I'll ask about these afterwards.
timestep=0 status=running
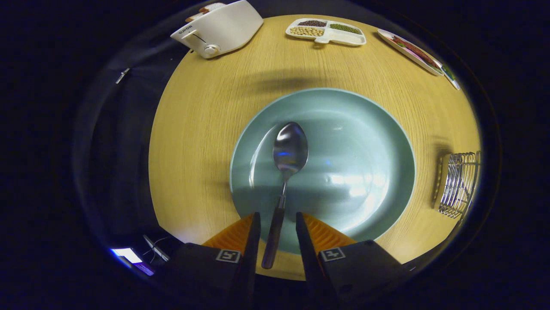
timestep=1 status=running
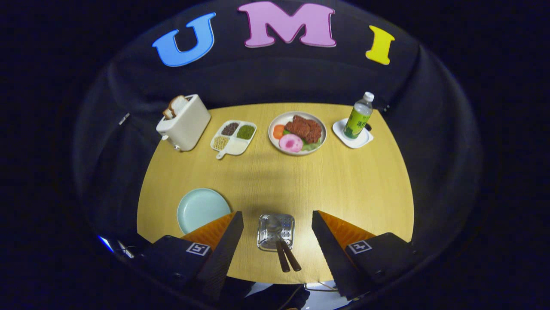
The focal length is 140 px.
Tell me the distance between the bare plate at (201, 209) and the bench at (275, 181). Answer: around 25.3 centimetres
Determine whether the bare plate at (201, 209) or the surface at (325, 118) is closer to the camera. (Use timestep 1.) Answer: the bare plate at (201, 209)
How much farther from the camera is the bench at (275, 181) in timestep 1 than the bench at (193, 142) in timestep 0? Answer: 18.4 centimetres
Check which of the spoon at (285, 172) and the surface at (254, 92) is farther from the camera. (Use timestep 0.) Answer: the surface at (254, 92)
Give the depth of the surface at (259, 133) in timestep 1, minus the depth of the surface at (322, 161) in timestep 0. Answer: 35.2 centimetres
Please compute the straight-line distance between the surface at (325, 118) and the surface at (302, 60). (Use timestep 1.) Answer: around 28.1 centimetres
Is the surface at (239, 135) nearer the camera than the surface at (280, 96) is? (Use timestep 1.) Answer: yes
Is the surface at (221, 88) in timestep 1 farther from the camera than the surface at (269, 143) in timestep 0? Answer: yes
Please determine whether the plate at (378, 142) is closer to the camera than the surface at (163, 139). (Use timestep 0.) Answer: yes
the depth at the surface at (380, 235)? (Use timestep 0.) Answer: around 10.3 centimetres
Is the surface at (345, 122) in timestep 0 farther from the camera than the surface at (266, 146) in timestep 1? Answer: no
